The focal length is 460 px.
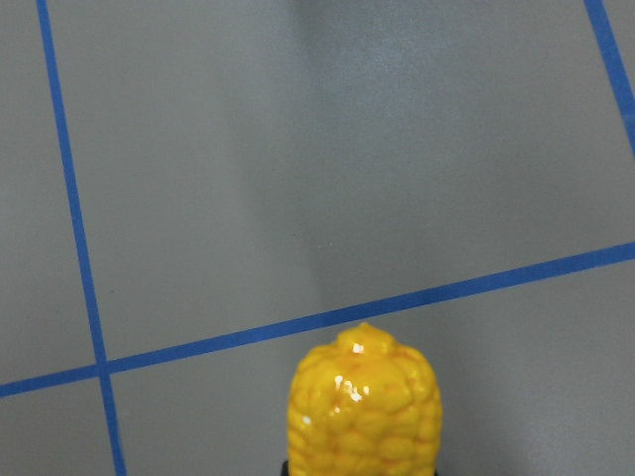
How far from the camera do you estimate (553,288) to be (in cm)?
28.7

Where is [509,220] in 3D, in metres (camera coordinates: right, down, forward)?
(0.124, -0.011, 0.296)

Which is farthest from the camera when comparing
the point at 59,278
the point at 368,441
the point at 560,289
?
the point at 59,278

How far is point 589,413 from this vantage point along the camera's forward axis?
0.916 feet

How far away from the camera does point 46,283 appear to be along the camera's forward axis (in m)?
0.381

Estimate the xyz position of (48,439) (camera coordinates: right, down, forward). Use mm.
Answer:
(-218, 165, 372)

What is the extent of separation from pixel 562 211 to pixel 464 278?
7.2 centimetres

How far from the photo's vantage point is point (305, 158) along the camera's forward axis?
1.087 ft

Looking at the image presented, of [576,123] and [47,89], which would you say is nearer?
[576,123]

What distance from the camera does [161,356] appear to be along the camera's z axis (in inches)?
13.82

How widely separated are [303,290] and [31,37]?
328 millimetres

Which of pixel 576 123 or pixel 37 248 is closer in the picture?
pixel 576 123

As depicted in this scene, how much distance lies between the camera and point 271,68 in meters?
0.341

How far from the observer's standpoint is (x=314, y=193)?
32.8 centimetres

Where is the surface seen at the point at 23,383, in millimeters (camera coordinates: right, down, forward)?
(-244, 121, 381)

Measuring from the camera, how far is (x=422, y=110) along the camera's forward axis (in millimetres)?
313

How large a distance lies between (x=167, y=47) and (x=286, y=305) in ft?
0.738

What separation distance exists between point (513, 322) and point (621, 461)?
0.100 m

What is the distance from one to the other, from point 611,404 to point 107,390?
35.3cm

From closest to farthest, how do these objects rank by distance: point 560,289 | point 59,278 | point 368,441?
point 368,441 < point 560,289 < point 59,278

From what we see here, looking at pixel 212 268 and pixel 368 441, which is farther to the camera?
pixel 212 268

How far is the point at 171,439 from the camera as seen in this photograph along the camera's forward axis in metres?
0.346

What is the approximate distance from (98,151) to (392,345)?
0.318m
